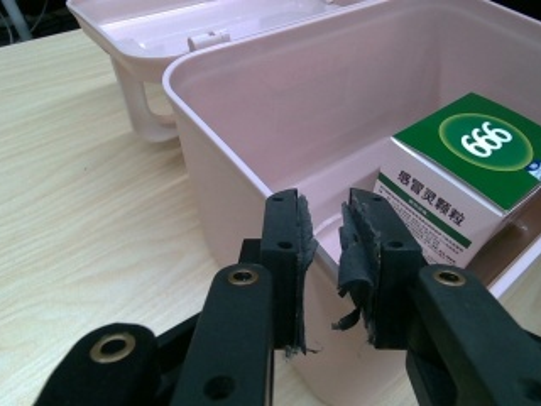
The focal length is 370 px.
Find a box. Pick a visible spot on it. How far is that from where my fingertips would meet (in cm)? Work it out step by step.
Where the fingertips would meet: at (323, 227), depth ≈ 11.4 cm
Box: at (472, 159), depth ≈ 20.7 cm
Ahead = object depth - fingertip depth = 20.7 - 11.4 = 9.3 cm
Right of the fingertips ≈ 9.2 cm
Down from the fingertips ≈ -3.2 cm
Distance = √(ahead² + right² + down²) = √(9.3² + 9.2² + (-3.2)²) = 13.5 cm
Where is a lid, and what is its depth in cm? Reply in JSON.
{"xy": [154, 29], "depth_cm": 28.6}
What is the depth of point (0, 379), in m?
0.192
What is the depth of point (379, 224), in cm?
8.7
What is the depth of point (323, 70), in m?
0.234
